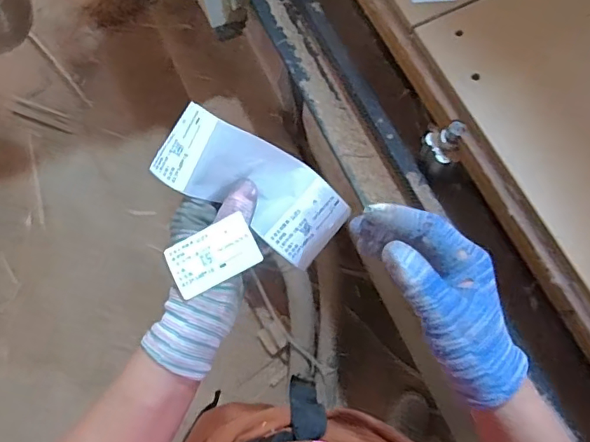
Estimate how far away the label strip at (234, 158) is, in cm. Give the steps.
Opposite edges: (170, 132), (335, 235)
Physical size: about 14.4 cm
Apparent size = sqrt((335 - 170)^2 + (235 - 132)^2) = 195 px
Focal length: about 520 px
Distance from the camera = focal length * physical size / apparent size = 520 * 14.4 / 195 = 38.4 cm
